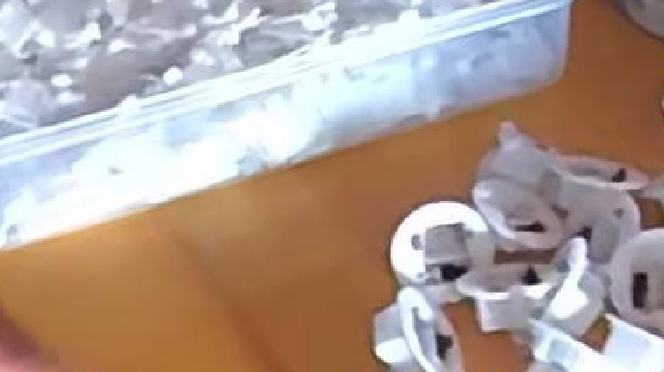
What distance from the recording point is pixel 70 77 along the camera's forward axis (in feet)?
1.64

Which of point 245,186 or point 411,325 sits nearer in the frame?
point 411,325

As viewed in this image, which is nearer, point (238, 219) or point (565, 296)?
point (565, 296)

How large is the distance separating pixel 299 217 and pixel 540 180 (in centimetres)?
9.1

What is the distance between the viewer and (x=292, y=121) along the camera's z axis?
1.557 ft

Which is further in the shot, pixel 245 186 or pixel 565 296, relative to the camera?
pixel 245 186

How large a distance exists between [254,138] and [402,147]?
0.179 ft

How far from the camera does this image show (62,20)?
514 mm

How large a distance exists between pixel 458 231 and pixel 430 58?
8.9 centimetres

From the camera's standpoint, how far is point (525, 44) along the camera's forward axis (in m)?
0.51

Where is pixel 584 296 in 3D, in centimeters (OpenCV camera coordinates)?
(7.8, 3.4, 40.6)

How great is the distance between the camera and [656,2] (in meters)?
0.50

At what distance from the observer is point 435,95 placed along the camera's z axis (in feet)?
1.61

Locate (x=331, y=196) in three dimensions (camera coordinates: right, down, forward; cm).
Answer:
(0.0, 0.4, 49.0)

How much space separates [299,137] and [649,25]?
14.7 cm

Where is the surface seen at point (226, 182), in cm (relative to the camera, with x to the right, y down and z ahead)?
(-3.7, -0.1, 47.7)

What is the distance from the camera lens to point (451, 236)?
1.416ft

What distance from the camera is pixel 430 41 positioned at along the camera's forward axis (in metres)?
0.49

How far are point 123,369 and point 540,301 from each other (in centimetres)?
13.6

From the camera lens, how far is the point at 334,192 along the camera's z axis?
489mm

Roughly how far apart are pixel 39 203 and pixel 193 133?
0.190 ft
